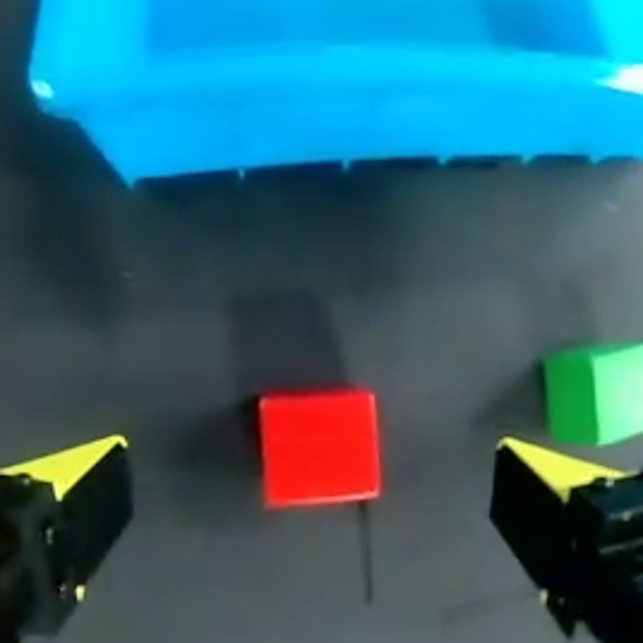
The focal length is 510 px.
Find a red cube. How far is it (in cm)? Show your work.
Position in the image: (317, 433)
Edges: (261, 451), (376, 444)
Apparent span = √((376 − 261)² + (451 − 444)²) = 115 px
True span ≈ 3.0 cm
Depth = focal length × true span ÷ apparent span = 510 × 3.0 ÷ 115 = 13.3 cm
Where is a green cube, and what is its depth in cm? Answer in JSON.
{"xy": [601, 389], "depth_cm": 13.2}
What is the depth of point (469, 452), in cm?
15.4
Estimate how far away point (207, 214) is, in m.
0.162
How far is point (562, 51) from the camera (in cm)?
18.7
